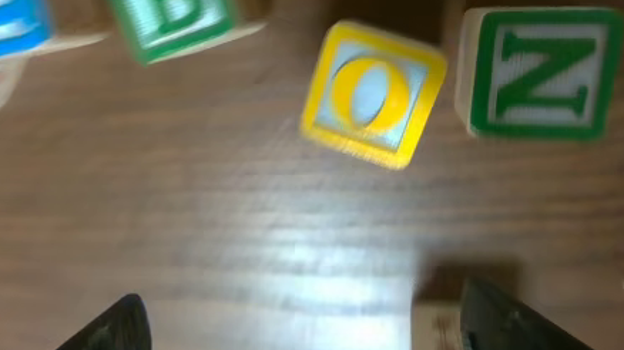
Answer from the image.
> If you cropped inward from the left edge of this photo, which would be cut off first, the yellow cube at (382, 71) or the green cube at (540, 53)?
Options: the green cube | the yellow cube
the yellow cube
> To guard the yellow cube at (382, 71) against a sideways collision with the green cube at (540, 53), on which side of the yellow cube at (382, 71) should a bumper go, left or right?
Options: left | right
right
